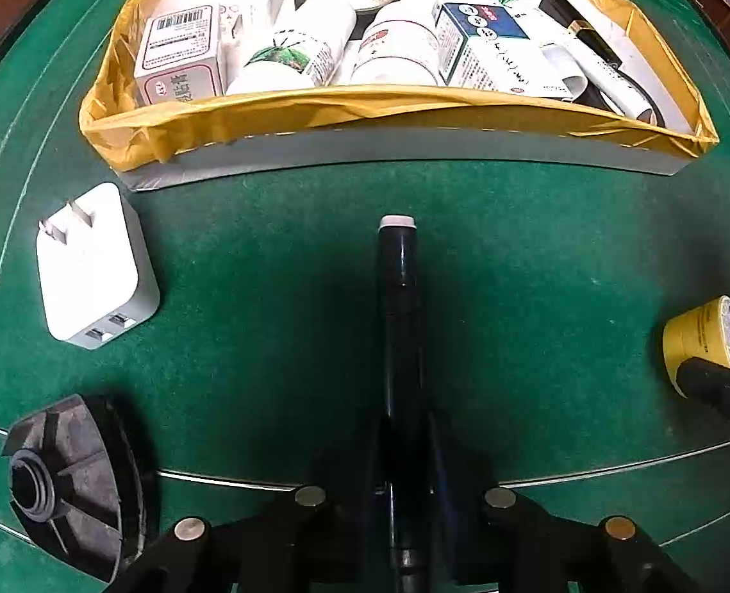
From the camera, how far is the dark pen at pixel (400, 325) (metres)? 0.127 m
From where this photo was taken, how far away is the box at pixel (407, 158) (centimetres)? 15.4 cm
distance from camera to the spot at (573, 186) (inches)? 6.3 in
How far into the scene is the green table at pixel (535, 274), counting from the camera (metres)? 0.146 m
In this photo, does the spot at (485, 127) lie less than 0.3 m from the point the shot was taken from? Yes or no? yes
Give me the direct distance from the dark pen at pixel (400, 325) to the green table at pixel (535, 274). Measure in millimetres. 62 mm
